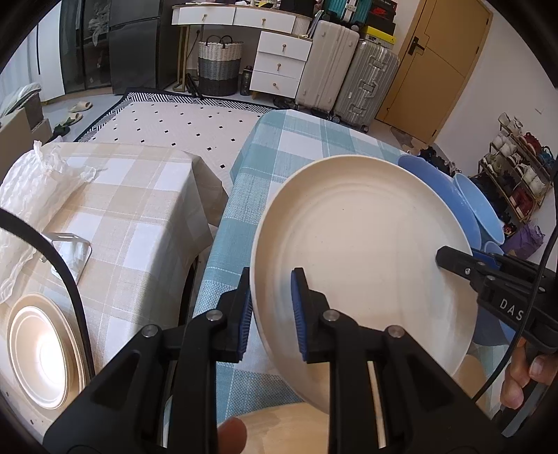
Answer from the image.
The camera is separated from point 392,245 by 16.7 centimeters.
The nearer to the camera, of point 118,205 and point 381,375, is point 381,375.
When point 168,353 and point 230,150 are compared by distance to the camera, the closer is point 168,353.
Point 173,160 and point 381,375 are 52.5 centimeters apart.
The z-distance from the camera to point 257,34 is 134.8 centimeters.
